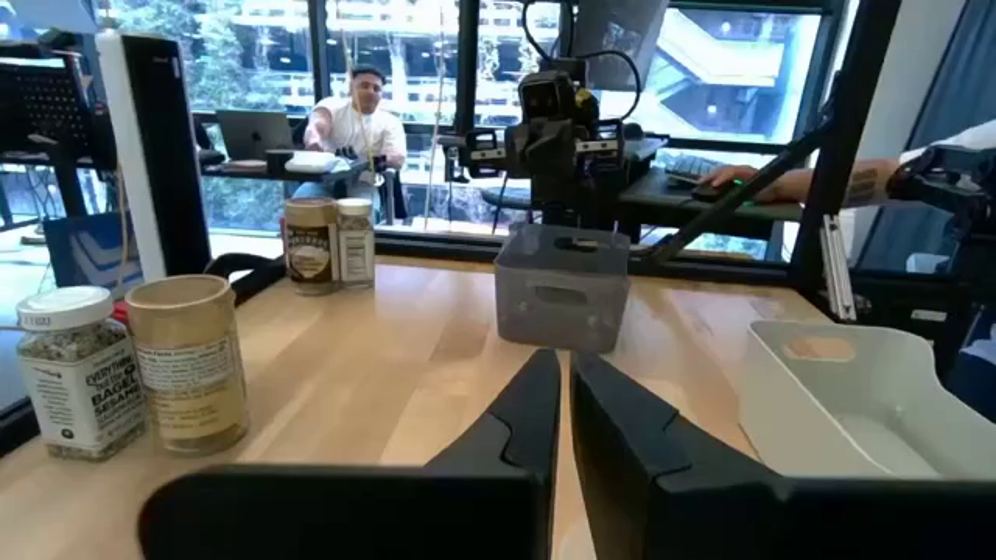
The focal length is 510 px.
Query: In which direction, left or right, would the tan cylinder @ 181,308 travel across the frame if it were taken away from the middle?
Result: Left
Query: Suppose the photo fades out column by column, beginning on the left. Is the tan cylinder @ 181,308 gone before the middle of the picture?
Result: Yes
